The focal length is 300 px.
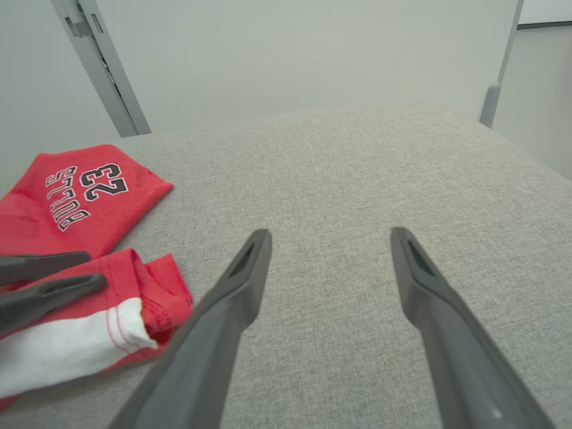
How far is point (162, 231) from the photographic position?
25.0 centimetres

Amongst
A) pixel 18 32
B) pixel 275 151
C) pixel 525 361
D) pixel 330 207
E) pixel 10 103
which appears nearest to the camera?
pixel 525 361

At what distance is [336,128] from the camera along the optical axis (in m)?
0.369

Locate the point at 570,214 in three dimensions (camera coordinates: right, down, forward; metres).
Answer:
(0.234, 0.000, 0.217)

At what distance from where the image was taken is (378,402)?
0.481 feet

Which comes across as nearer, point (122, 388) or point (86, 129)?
point (122, 388)

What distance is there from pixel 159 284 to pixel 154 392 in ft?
0.487

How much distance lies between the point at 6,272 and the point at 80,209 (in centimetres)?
7.3

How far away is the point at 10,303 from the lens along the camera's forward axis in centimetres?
14.8

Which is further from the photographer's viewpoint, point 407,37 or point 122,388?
point 407,37

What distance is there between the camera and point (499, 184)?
0.823 feet

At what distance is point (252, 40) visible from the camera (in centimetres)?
66.7

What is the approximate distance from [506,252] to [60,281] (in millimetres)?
279

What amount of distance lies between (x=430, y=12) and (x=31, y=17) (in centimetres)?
85.0

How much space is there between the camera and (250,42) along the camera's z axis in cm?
66.9

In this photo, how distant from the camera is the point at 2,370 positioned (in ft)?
0.497

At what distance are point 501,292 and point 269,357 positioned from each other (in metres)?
0.150

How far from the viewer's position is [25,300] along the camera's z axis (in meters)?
0.152

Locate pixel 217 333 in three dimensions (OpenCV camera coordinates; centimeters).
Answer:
(-1.6, 2.7, 7.1)

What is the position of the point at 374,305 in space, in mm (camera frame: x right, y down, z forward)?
(55, 57, 181)

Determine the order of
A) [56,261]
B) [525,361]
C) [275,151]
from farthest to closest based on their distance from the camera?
[275,151], [56,261], [525,361]

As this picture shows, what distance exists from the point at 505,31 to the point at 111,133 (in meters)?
1.045
